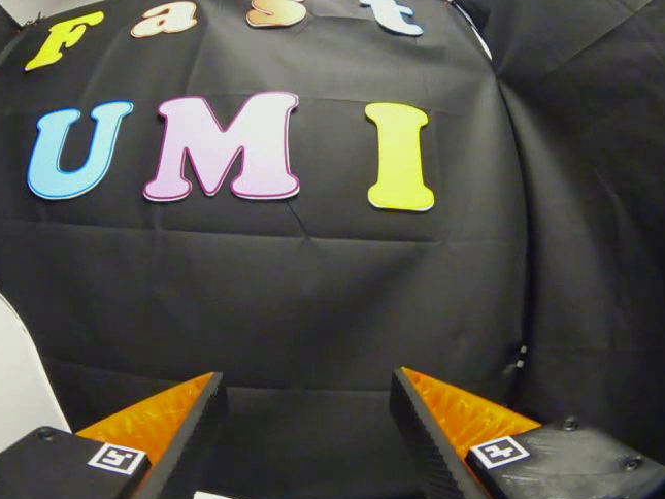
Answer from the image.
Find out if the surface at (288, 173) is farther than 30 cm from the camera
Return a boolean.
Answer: true
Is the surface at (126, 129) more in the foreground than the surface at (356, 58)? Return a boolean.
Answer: true
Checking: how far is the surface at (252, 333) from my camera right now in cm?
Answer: 66.7 cm
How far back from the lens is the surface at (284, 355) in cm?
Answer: 66.5 cm
